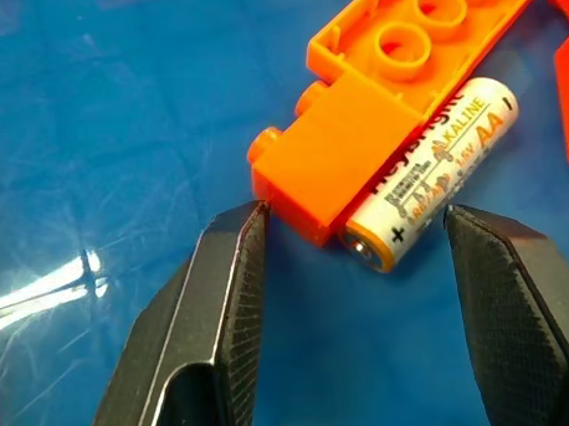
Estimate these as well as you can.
object width the battery located at [401, 205] (mm) ... 14
depth to the battery located at [401, 205] (mm) ... 97
the battery located at [401, 205] actual length (mm) ... 51
